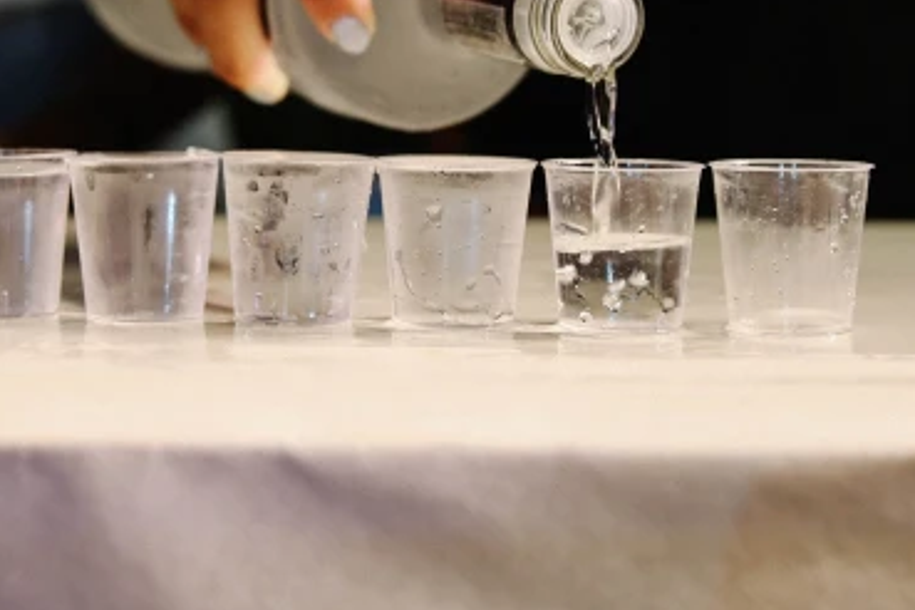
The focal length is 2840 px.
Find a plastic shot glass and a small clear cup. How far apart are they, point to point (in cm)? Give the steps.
Plastic shot glass: pixel (789, 244), depth ≈ 72.4 cm
Small clear cup: pixel (145, 234), depth ≈ 72.0 cm
Difference across the image ≈ 16.4 cm
Depth difference = 72.4 - 72.0 = 0.4 cm
Straight-line distance = √(difference across the image² + depth difference²) = √(16.4² + 0.4²) = 16.4 cm
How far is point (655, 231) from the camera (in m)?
0.713
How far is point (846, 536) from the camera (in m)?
0.579
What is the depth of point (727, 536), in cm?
57.8
